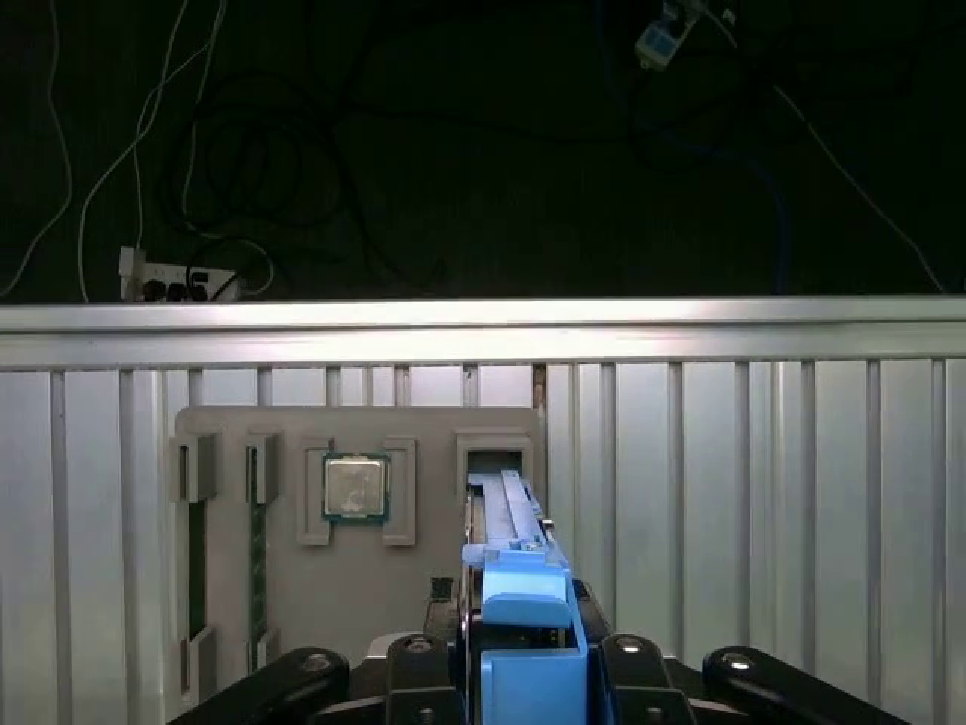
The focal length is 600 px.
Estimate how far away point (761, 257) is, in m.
1.19
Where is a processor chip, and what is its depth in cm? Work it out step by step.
Position in the image: (356, 479)
Edge pixels: (354, 518), (356, 454)
Size in the image = sqrt((356 - 354)^2 + (518 - 454)^2) = 64 px
Real size: about 3.5 cm
Distance = focal length * real size / size in the image = 600 * 3.5 / 64 = 32.8 cm
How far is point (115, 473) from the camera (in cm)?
34.3
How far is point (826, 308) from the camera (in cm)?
34.8
